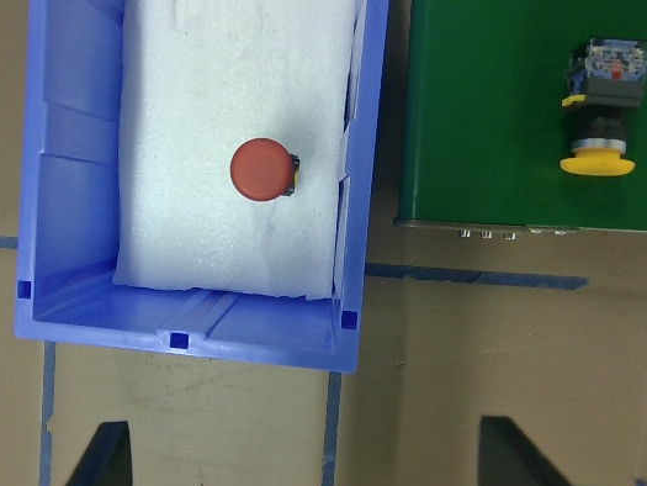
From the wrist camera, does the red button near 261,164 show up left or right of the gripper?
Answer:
left
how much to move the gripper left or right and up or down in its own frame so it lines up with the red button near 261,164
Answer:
left by 1.0 centimeters / up by 7.5 centimeters
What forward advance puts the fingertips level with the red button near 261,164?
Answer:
19.3 centimeters
